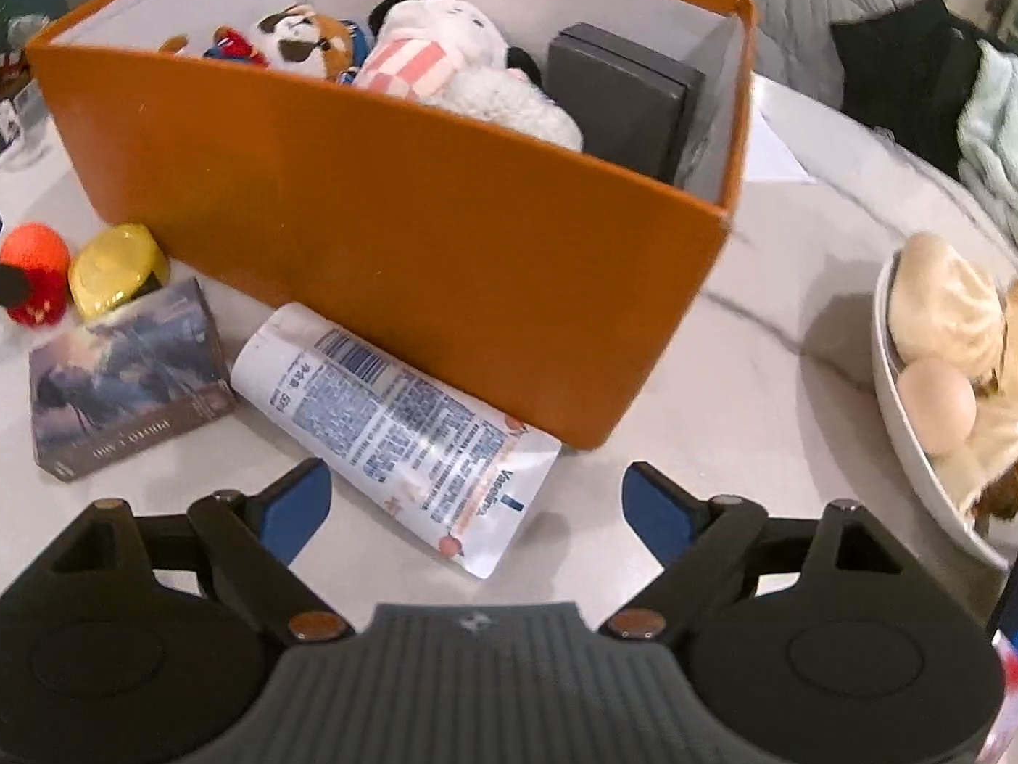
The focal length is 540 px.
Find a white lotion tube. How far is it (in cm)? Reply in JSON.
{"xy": [394, 424], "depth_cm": 17.9}
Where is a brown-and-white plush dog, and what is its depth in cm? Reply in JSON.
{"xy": [300, 35], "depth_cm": 25.3}
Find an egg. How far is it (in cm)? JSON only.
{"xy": [938, 405], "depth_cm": 16.7}
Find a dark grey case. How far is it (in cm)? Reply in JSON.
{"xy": [626, 97], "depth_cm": 22.8}
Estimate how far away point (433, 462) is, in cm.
17.8
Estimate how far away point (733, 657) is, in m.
0.048
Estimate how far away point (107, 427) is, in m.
0.162
